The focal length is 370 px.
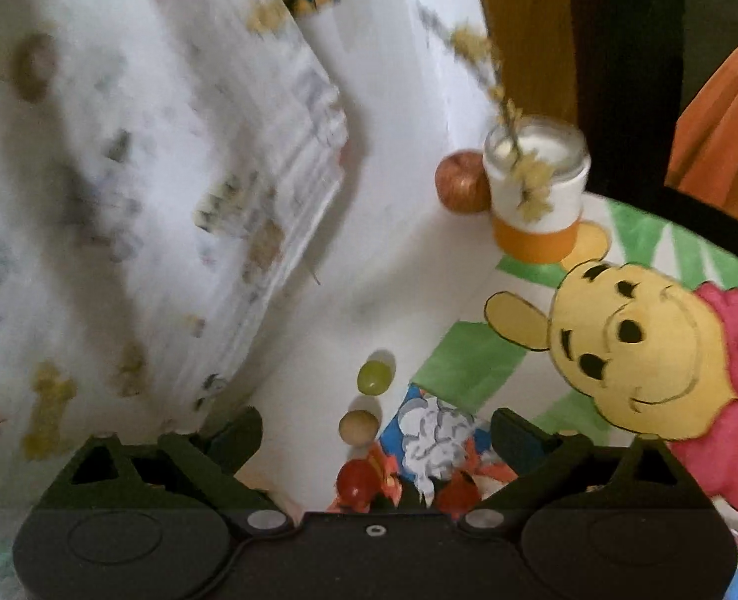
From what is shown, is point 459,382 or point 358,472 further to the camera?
point 459,382

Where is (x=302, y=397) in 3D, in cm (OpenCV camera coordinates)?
(-5.5, 7.8, 29.2)

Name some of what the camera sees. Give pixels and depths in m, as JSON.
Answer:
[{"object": "green grape", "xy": [373, 377], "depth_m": 0.266}, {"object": "tan round fruit", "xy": [357, 426], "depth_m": 0.244}, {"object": "red apple", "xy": [462, 181], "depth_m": 0.324}]

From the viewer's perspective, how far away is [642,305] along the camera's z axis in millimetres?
241

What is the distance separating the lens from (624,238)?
278mm

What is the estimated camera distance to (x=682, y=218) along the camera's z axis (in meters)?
0.42

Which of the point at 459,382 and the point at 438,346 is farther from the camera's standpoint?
the point at 438,346

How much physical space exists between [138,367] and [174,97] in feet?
0.52

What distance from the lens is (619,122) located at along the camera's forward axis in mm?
397

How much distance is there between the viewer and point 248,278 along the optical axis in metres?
0.23

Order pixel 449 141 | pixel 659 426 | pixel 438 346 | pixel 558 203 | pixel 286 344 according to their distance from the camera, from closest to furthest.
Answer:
pixel 659 426 → pixel 558 203 → pixel 438 346 → pixel 286 344 → pixel 449 141

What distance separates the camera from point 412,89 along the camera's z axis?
31.0cm

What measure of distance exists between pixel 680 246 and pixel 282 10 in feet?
1.20

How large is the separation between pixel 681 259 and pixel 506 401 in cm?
21.3

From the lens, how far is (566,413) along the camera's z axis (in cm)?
21.8

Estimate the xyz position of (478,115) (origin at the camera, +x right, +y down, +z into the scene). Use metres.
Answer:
(0.110, -0.190, 0.336)

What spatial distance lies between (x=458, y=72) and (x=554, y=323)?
0.829ft

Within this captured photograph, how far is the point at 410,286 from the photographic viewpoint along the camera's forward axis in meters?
0.33
